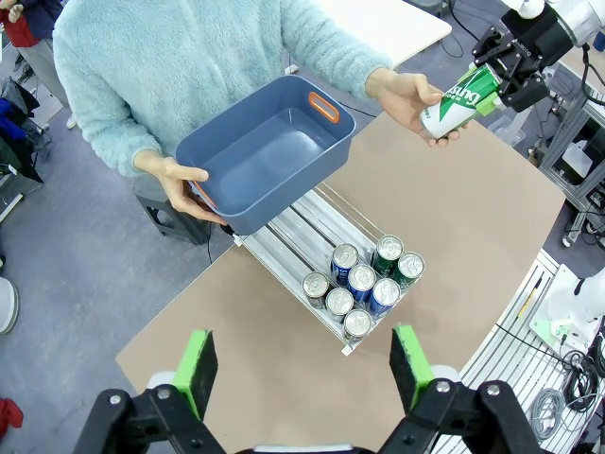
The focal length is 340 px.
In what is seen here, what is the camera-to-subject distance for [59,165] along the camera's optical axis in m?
2.133

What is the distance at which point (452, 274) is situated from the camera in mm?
748

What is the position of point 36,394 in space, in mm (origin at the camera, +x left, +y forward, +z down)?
(1646, 1442, 1018)

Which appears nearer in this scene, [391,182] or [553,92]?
[391,182]

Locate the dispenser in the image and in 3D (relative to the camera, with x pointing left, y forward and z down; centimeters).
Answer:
(296, 236), at (1.7, 81.0, 1.8)

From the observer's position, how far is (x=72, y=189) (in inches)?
79.56

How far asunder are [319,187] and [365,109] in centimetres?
150.7

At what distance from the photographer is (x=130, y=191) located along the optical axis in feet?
6.495

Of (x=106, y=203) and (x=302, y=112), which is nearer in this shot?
(x=302, y=112)

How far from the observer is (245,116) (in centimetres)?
61.6

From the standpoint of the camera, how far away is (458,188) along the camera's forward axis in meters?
0.833

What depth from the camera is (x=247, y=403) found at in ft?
2.196

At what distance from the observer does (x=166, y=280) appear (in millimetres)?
1733

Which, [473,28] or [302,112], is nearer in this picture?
[302,112]

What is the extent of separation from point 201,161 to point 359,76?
0.329m

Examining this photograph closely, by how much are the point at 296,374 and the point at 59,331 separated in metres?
1.750

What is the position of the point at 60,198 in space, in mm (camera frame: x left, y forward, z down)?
(1749, 2002, -225)

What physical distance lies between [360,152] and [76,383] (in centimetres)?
189.8
